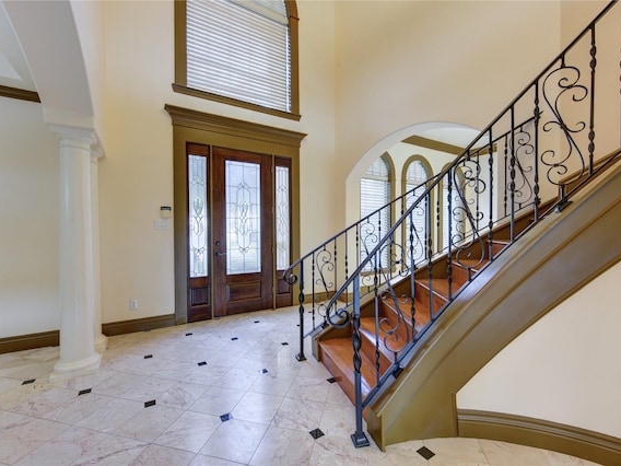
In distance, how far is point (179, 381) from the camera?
2.41m

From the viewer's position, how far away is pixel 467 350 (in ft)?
5.52

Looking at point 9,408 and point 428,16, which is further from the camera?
point 428,16

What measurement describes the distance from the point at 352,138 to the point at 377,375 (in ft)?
12.9

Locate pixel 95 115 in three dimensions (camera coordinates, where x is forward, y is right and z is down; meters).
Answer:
(2.52, -2.04, -1.11)

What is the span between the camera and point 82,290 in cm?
252

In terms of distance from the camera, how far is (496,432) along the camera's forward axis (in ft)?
5.69

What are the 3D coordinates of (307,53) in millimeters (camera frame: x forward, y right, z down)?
(4950, -63, -3231)

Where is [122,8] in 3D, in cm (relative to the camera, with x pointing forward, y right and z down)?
(343, -241, -288)

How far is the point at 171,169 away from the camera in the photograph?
12.2ft

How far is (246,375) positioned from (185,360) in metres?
0.76

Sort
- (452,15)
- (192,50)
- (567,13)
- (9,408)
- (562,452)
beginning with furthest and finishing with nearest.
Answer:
(192,50), (452,15), (567,13), (9,408), (562,452)

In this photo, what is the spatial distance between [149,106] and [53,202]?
5.46ft

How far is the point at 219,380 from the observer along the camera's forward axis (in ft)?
7.98

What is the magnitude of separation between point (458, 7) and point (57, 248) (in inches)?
213

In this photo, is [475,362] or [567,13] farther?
[567,13]

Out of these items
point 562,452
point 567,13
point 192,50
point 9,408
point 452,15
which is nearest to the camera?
point 562,452

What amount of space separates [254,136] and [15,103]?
276 centimetres

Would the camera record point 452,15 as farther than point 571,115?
Yes

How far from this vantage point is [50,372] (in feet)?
8.23

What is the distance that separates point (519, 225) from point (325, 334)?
2.09 m

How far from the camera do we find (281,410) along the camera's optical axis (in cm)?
203

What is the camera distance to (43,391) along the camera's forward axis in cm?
222
